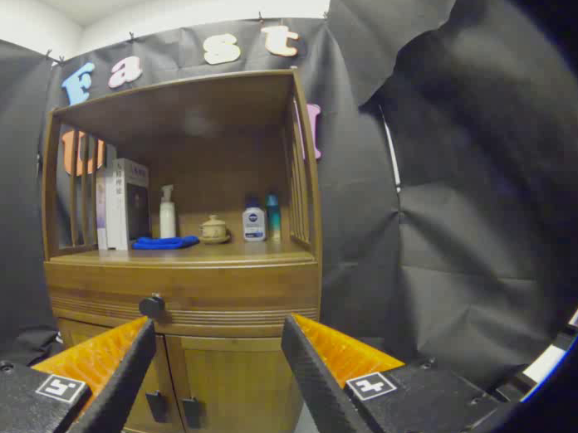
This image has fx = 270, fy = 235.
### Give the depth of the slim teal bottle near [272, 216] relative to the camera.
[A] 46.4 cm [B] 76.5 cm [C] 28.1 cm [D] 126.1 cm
B

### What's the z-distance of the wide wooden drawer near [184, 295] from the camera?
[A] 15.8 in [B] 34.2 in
A

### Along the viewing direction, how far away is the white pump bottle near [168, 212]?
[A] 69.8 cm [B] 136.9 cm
A

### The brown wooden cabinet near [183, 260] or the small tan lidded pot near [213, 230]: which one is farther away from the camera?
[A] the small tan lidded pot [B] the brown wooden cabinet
A

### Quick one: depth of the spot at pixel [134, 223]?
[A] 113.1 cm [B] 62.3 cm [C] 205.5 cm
B

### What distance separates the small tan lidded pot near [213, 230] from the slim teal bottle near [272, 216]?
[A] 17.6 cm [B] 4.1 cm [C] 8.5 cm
A

